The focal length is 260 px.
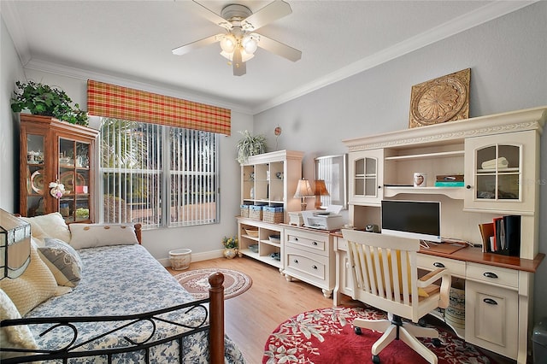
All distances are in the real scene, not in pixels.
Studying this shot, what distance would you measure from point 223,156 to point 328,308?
3017mm

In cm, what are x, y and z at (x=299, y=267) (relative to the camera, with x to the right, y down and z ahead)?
(34, 110, 338)

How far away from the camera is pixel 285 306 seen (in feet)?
9.18

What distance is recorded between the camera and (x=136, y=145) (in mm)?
3871

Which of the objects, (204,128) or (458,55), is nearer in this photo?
(458,55)

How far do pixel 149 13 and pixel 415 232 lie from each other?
3.08m

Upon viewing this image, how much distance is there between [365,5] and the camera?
2135 millimetres

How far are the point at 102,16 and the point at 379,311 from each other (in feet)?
12.3

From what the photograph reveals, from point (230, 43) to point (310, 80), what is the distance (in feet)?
5.65

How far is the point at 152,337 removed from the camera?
117 cm

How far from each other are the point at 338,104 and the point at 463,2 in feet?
5.17

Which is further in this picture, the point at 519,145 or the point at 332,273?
the point at 332,273

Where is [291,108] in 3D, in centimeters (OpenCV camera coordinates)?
(28, -118, 421)

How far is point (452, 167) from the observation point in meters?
2.43

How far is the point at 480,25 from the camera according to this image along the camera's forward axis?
2281 millimetres

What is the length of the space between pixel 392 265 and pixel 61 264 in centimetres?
220

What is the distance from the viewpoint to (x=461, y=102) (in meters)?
2.34

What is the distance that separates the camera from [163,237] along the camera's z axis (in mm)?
4082

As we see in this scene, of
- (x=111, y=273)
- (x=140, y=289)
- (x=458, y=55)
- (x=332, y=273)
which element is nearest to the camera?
(x=140, y=289)

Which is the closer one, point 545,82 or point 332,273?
point 545,82

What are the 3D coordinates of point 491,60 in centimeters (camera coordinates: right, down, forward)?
(186, -104, 223)

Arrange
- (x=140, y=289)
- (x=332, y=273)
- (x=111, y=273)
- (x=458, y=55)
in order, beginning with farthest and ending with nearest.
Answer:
(x=332, y=273) → (x=458, y=55) → (x=111, y=273) → (x=140, y=289)

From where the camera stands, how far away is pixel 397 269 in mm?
1852
